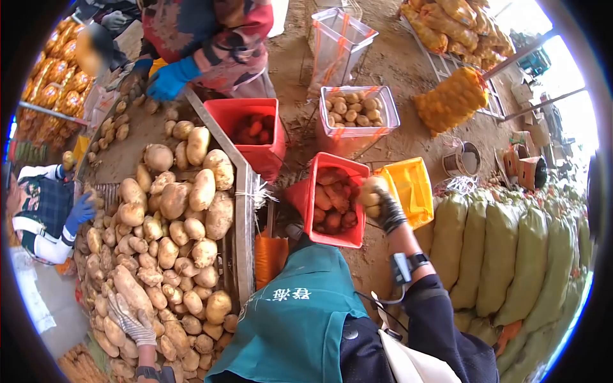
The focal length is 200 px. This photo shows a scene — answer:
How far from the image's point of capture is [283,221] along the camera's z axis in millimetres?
1218

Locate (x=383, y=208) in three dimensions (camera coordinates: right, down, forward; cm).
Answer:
(20.4, 3.1, 47.2)

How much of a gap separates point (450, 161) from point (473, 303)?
1025 millimetres

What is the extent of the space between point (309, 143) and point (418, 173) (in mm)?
716

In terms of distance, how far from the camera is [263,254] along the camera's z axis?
710 mm

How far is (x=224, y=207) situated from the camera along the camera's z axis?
43.5 centimetres

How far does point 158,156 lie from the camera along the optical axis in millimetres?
420

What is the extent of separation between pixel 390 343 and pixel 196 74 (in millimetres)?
644

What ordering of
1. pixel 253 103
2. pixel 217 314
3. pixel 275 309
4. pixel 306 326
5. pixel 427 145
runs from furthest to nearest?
pixel 427 145 → pixel 253 103 → pixel 217 314 → pixel 275 309 → pixel 306 326

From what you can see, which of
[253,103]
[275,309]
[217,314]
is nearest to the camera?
[275,309]

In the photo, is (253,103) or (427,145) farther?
(427,145)

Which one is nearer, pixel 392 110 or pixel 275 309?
pixel 275 309

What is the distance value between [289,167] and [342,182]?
555 mm

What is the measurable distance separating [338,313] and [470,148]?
151.5 centimetres

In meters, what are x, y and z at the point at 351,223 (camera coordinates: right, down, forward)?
(0.188, 0.104, 0.754)

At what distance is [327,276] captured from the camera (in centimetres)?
38.7

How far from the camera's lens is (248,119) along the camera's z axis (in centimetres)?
92.3

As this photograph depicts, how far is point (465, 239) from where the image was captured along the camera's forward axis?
880 mm

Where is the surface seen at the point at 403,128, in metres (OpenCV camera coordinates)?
(0.766, -0.520, 1.299)

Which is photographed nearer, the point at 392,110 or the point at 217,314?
the point at 217,314

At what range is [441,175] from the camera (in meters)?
1.329

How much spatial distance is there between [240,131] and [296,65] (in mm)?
855

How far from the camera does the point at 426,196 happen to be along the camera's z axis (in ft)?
2.280
